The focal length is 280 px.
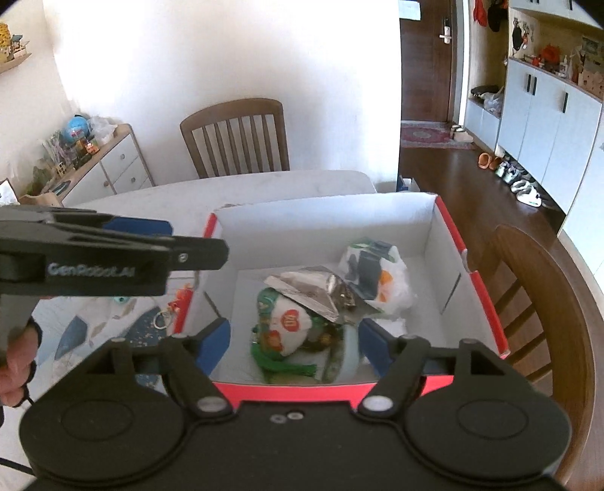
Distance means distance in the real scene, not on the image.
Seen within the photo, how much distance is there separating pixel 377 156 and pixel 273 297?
1180 millimetres

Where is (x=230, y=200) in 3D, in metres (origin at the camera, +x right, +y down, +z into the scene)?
(-0.131, -0.115, 0.544)

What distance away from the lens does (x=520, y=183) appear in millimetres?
1549

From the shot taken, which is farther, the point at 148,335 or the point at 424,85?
the point at 424,85

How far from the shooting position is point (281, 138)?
1105mm

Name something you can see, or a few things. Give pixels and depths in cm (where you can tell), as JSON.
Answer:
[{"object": "table", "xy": [283, 187], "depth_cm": 55.1}, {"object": "red-edged cardboard box", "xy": [449, 230], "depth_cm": 27.1}, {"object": "white printed tissue pack", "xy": [374, 272], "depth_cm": 30.3}, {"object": "orange trinket", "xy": [183, 295]}, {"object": "silver foil packet", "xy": [306, 287], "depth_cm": 30.0}, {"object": "green-and-white snack bag", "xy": [287, 325], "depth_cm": 27.7}]

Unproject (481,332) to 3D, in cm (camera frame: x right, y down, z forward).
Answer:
(16.5, 6.7, 20.4)

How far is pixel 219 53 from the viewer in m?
0.907

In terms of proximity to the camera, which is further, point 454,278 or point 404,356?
point 454,278

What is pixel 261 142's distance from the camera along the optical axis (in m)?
1.162

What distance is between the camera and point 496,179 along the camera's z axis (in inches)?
69.98

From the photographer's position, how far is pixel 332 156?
4.194 ft

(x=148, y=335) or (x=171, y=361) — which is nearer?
(x=171, y=361)

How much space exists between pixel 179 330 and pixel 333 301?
0.157 metres

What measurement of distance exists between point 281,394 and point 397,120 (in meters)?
1.271

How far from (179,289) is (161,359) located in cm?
34.6

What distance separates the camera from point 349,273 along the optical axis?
0.348 m

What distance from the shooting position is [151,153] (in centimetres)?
124.6
